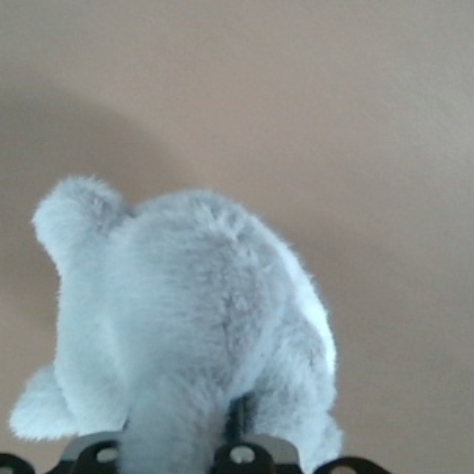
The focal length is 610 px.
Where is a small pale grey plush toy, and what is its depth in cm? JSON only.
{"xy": [193, 313], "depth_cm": 15.3}
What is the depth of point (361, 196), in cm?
27.6
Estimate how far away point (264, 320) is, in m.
0.161
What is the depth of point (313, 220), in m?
0.279
